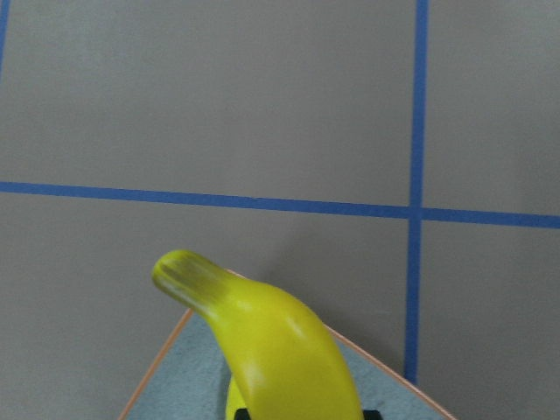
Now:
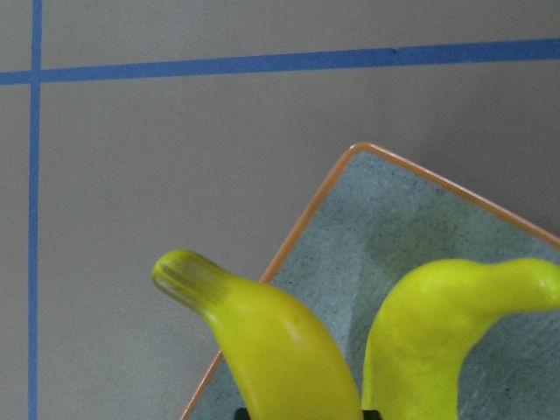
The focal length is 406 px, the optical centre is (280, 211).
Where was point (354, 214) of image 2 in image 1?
hidden
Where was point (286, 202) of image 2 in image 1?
hidden
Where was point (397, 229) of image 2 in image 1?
hidden
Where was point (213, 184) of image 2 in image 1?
hidden
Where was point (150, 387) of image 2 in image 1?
out of view
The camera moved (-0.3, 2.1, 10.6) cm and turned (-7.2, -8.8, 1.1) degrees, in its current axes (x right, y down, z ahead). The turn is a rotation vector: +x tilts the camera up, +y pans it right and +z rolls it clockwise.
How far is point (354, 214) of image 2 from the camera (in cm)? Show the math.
In image 1: hidden, so can't triangulate
Depth by eye ≈ 17.7 cm
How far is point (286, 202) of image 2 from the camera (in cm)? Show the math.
In image 1: hidden, so can't triangulate
Depth by eye ≈ 25.0 cm
